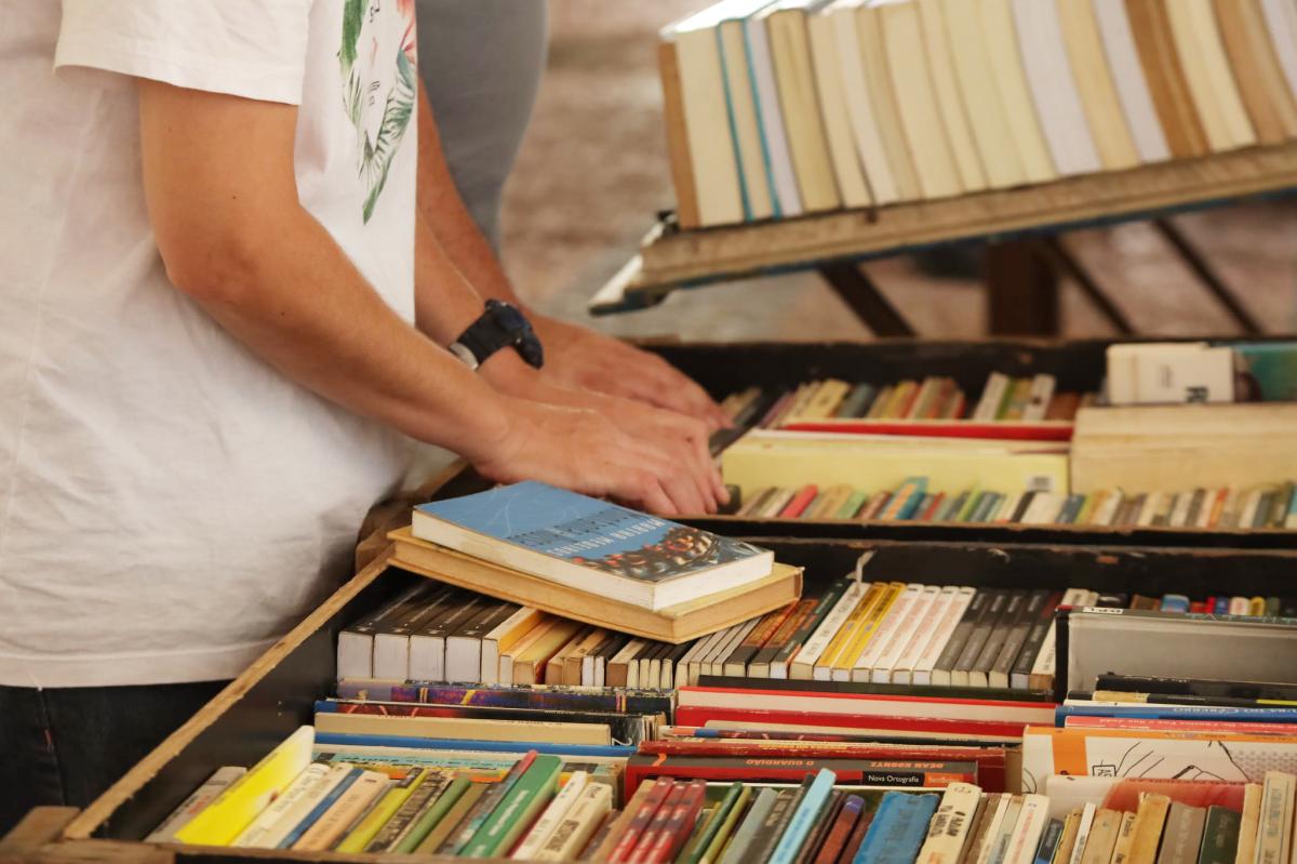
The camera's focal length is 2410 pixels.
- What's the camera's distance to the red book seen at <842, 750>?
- 1.44 m
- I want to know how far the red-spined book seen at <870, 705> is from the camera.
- 1.52 m
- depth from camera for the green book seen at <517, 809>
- 1.35 m
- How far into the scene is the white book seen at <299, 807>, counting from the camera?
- 1.36 m
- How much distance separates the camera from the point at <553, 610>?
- 1.60 m
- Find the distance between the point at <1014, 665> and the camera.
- 1.54 m
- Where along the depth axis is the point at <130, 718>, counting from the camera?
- 1.63 m
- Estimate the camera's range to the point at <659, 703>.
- 1.51 m
